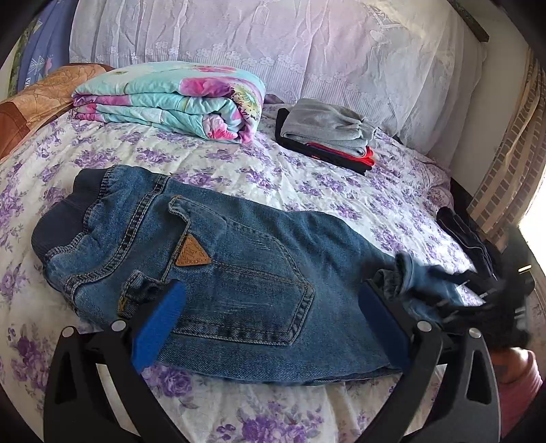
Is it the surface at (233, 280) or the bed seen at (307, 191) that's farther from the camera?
The bed seen at (307, 191)

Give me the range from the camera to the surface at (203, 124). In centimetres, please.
32.7 cm

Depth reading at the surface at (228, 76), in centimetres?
39.7 cm

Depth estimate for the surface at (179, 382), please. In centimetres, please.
8.7 cm

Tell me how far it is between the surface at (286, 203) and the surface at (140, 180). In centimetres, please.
18.8 cm

